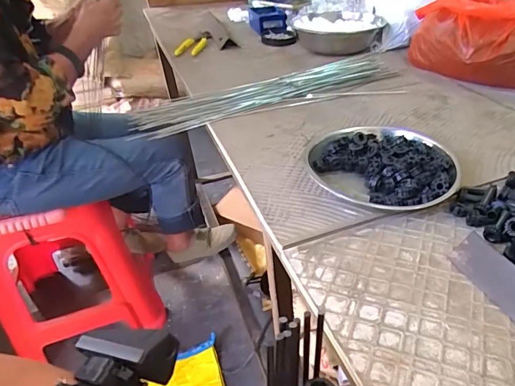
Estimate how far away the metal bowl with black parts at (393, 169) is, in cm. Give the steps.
Opposite edges: (309, 167), (460, 167)
Actual size across the line of sight ≈ 18.8 cm
Size in the image = 460 - 309 = 151 px
Focal length ≈ 410 px
Depth = focal length × actual size / size in the image = 410 × 18.8 / 151 = 51.0 cm
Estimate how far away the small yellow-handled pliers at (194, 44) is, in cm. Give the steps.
Opposite edges: (173, 51), (210, 38)
Actual size across the line of sight ≈ 8.9 cm
Size in the image = √((210 - 173)² + (51 - 38)²) = 39 px
Depth = focal length × actual size / size in the image = 410 × 8.9 / 39 = 93.6 cm
